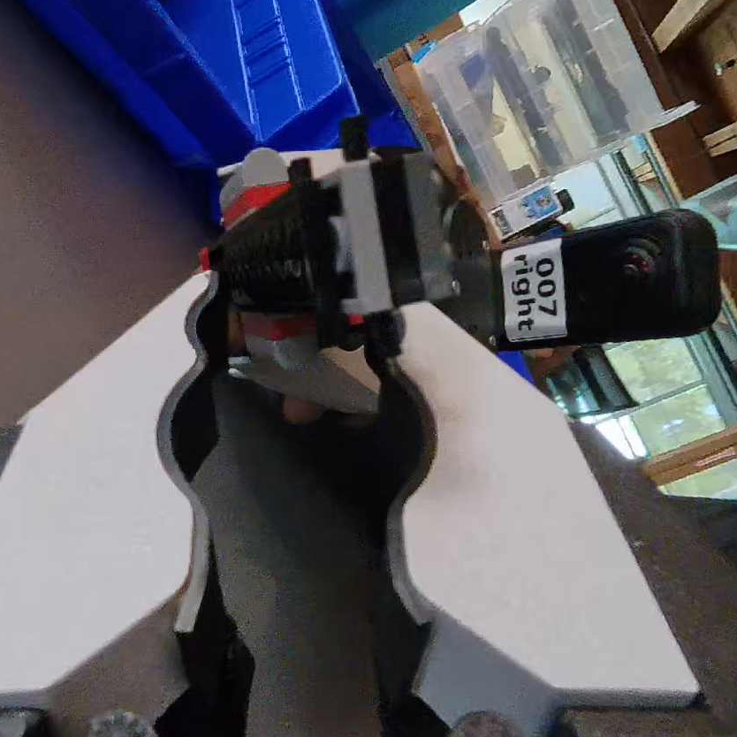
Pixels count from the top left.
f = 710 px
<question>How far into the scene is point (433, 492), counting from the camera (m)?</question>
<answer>0.085 m</answer>
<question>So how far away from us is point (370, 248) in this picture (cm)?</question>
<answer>8.6 cm</answer>
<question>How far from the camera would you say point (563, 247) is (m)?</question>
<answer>0.286 m</answer>
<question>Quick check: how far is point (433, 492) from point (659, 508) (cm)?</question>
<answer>2.6 cm</answer>
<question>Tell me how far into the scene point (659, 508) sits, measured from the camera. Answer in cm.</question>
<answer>8.6 cm</answer>
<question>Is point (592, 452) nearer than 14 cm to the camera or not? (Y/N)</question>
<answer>Y</answer>
